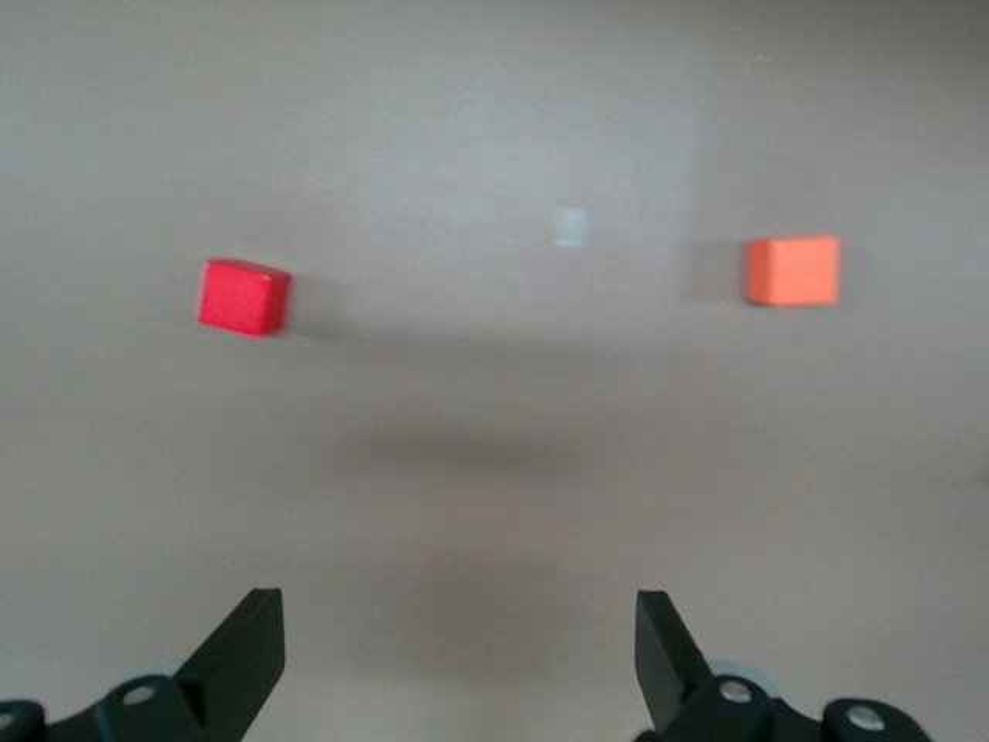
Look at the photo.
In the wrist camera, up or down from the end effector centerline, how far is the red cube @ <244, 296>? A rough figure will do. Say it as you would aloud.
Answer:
Up: four inches
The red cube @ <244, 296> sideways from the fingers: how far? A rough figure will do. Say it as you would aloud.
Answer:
Left: seven inches
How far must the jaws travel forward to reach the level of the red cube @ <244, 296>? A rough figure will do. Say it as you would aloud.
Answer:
Twelve inches
